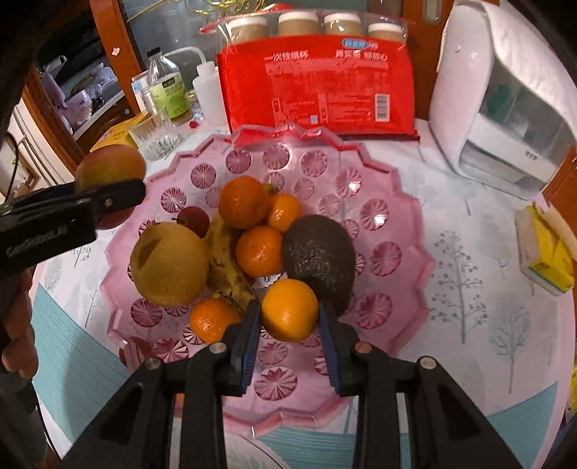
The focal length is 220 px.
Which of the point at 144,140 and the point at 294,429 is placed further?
the point at 144,140

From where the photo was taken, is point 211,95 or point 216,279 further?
point 211,95

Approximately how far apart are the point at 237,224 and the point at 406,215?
13.9cm

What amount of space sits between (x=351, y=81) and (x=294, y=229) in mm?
225

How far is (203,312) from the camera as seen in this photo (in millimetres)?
143

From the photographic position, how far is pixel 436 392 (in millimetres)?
48

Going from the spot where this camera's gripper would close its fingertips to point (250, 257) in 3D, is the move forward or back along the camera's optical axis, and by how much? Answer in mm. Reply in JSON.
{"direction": "forward", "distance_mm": 53}

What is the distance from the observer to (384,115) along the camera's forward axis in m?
0.251

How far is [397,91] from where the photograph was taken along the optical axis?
0.225m

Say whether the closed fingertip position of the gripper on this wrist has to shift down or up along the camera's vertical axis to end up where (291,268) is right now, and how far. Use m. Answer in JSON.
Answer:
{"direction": "up", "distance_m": 0.022}

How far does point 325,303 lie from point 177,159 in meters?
0.215

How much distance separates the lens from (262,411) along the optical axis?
10.2 cm

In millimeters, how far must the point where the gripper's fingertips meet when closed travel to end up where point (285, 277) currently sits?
75

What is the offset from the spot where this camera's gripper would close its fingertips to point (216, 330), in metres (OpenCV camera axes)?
(-0.052, 0.021, 0.010)

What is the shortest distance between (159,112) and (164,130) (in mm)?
40

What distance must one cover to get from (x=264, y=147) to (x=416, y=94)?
1.109 feet

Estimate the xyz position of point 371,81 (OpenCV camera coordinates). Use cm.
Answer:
(11.0, -22.3, 21.7)

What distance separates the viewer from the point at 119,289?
0.484ft

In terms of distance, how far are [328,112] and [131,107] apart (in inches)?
25.96

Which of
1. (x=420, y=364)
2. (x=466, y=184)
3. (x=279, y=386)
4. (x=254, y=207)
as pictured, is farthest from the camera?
(x=466, y=184)

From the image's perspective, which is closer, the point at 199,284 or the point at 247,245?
the point at 199,284

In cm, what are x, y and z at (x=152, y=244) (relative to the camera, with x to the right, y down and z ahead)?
(-10.3, -0.3, 14.3)

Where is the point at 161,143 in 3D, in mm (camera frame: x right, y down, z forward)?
(-230, -188, 313)

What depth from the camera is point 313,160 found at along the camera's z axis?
0.219 metres

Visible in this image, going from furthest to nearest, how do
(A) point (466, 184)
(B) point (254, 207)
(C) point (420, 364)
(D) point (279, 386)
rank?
(A) point (466, 184), (B) point (254, 207), (D) point (279, 386), (C) point (420, 364)

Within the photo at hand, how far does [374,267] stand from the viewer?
0.166 m

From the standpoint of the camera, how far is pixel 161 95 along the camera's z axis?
0.309 meters
